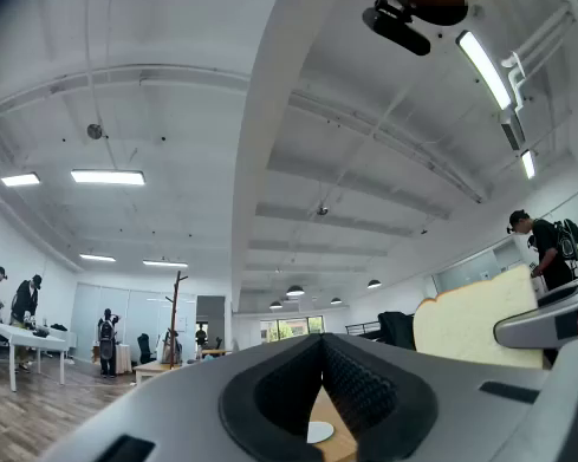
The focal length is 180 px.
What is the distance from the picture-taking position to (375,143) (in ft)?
8.72

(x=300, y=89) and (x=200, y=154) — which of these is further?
(x=200, y=154)

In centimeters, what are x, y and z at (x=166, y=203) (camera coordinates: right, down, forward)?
(-277.3, -64.4, 377.4)

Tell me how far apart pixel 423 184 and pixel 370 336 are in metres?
3.79

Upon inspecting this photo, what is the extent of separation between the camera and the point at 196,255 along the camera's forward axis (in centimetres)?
604.2

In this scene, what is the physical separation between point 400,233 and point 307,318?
4558mm

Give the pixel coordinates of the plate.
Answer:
(317,431)

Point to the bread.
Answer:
(476, 320)

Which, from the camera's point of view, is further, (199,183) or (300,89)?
(199,183)

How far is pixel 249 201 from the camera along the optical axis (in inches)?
62.60

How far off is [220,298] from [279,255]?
8.264ft

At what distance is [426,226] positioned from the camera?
521.4 cm

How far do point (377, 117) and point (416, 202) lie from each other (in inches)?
118.15

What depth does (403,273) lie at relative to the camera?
5.84m

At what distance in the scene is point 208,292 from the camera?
5.67 meters

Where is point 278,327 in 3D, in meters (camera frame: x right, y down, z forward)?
(-0.472, 3.475, 5.949)

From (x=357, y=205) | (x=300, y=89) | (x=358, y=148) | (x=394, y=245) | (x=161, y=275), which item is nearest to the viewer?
(x=300, y=89)

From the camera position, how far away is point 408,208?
14.247ft

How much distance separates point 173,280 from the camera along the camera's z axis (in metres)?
5.42
